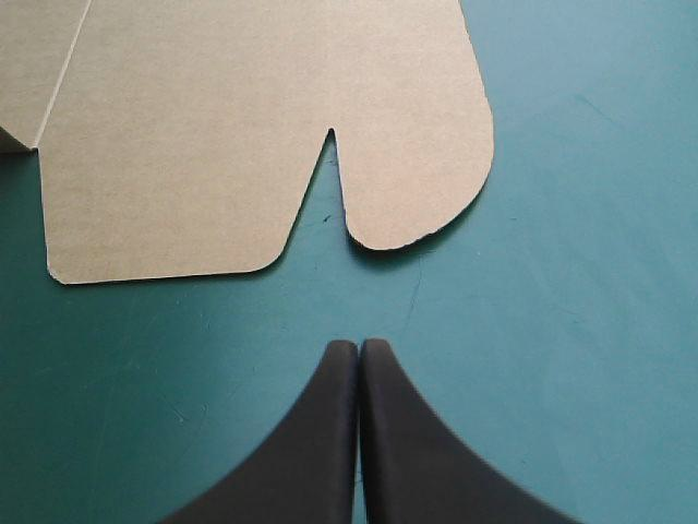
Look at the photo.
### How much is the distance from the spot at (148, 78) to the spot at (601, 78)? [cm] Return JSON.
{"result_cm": 29.6}

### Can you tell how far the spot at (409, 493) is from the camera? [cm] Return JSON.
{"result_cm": 6.5}

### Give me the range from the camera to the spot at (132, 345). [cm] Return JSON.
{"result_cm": 25.3}

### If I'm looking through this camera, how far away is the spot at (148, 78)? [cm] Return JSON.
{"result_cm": 34.9}

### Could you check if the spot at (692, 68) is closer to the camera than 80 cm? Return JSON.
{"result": true}

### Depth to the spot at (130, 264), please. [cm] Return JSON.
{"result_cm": 27.4}

